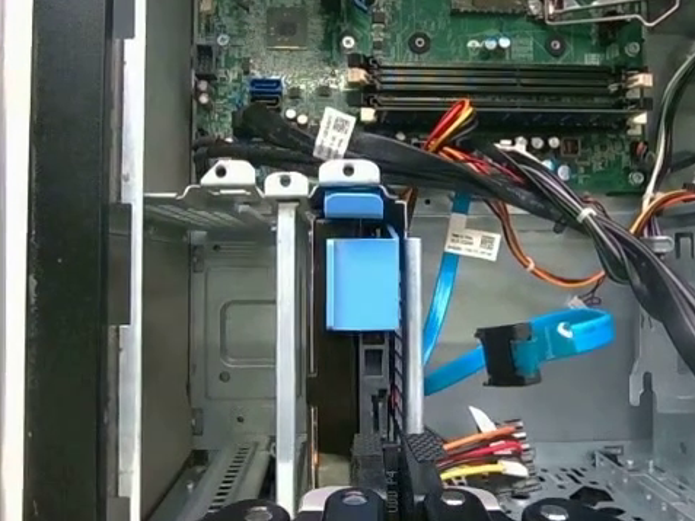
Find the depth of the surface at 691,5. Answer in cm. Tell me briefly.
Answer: Measured from the camera, the surface at 691,5 is 29.0cm away.
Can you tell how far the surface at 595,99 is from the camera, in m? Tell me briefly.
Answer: Measured from the camera, the surface at 595,99 is 0.305m away.
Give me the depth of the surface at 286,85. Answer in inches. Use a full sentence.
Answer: In this image, the depth of the surface at 286,85 is roughly 12.0in.
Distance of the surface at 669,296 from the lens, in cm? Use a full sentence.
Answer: The camera sees the surface at 669,296 at a depth of 22.0cm.
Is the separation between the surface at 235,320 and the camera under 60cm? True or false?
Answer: true
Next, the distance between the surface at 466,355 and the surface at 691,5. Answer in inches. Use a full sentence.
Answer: In the real scene, the surface at 466,355 and the surface at 691,5 are separated by 8.9in, point to point.
